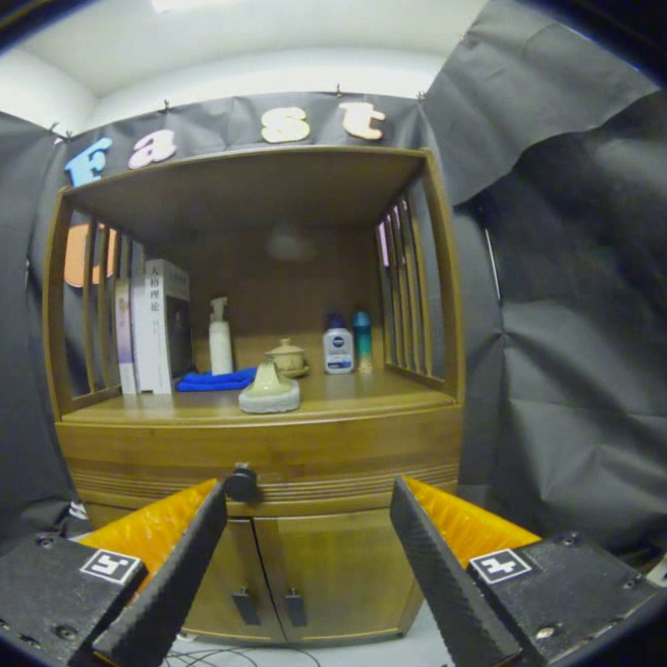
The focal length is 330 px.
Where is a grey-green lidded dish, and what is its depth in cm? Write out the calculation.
Location: (270, 392)
Edge pixels: (252, 381), (295, 409)
Size in the image = √((295 − 252)² + (409 − 381)²) = 51 px
Physical size ≈ 6.4 cm
Distance = focal length × physical size ÷ size in the image = 330 × 6.4 ÷ 51 = 41.4 cm
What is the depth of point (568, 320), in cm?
67.5
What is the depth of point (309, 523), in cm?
37.4
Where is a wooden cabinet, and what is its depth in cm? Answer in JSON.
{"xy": [259, 463], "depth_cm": 36.5}
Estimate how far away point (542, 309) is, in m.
0.77
